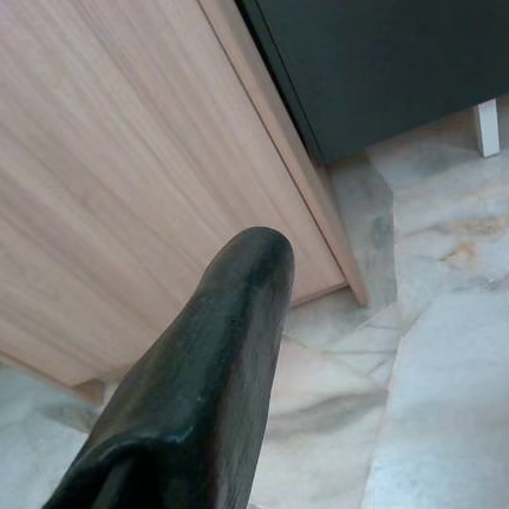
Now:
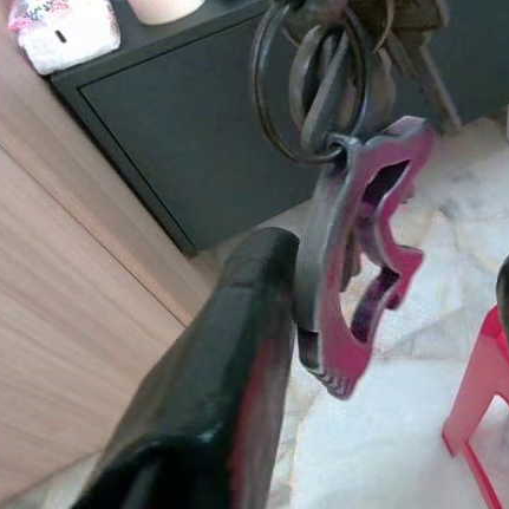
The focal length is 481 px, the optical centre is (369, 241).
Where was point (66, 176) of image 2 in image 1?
[235, 40]
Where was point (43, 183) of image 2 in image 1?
[218, 39]
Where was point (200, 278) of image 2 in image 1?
[324, 187]
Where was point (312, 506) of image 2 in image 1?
[408, 409]
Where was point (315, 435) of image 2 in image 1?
[417, 348]
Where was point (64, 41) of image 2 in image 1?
out of view
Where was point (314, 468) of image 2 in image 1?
[413, 377]
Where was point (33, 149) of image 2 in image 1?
[215, 5]
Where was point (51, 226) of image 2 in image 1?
[219, 83]
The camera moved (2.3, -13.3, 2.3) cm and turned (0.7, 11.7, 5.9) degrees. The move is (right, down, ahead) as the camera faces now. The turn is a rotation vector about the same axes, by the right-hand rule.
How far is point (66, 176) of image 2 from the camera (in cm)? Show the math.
Match in image 1: (235, 40)
Lens distortion: small
With the camera's turn undone = (235, 40) rotated by (-0.7, -11.7, -5.9) degrees = (100, 51)
Disparity in y = 51 - 176 = -125 px
Pixels from centre = 51 - 241 = -190 px
Depth = (focal length * move down - pixels from centre * move ahead) / disparity = (481 * (-13.3) - (-190) * 2.3) / (-125) = (-6397.3 - (-437)) / (-125) = -5960.3 / (-125) = 47.7 cm
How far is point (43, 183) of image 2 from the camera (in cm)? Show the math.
Match in image 1: (218, 39)
Lens distortion: small
With the camera's turn undone = (218, 39) rotated by (-0.7, -11.7, -5.9) degrees = (80, 50)
Disparity in y = 50 - 183 = -133 px
Pixels from centre = 50 - 241 = -191 px
Depth = (focal length * move down - pixels from centre * move ahead) / disparity = (481 * (-13.3) - (-191) * 2.3) / (-133) = (-6397.3 - (-439.3)) / (-133) = -5958 / (-133) = 44.8 cm
